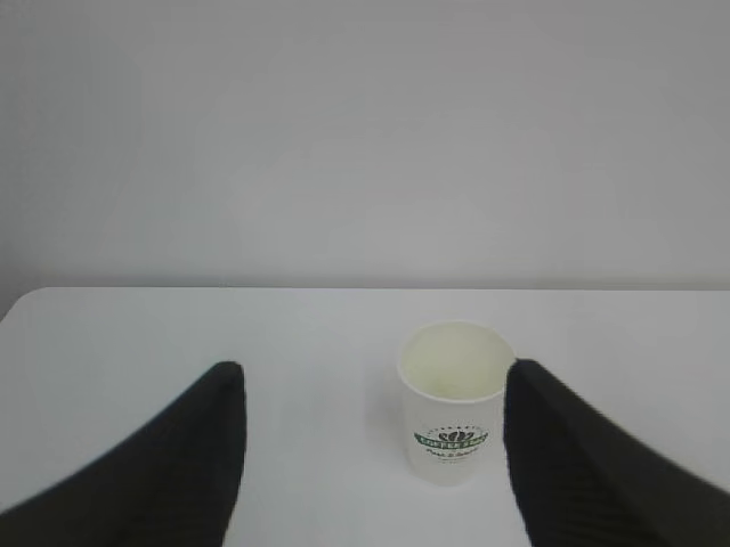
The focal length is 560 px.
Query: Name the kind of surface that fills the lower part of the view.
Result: A plain white tabletop.
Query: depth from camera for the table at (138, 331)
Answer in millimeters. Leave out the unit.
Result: 594
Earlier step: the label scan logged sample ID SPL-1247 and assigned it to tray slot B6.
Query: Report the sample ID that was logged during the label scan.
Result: The logged sample ID was SPL-1247.
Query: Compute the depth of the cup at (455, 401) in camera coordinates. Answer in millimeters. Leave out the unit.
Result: 377
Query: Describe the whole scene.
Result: A single white cup with a dark green coffee logo stands upright on a plain white table. Behind the table is a blank grey wall. Two dark, blurry gripper fingers reach in from the bottom of the view, one on the left and one on the right.
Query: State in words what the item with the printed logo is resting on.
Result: The cup with the printed logo is standing on the white table.
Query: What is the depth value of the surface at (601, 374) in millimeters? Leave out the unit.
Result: 561
